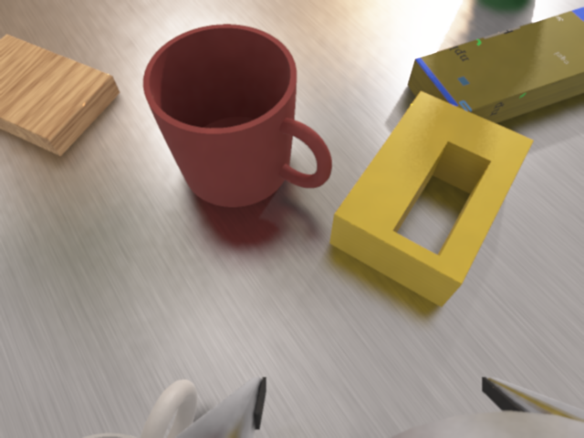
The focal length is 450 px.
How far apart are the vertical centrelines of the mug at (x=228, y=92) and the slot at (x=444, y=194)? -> approx. 15 cm
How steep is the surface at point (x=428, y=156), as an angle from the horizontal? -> approx. 0°
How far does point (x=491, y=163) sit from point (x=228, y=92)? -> approx. 20 cm
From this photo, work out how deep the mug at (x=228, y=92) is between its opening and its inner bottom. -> approx. 8 cm
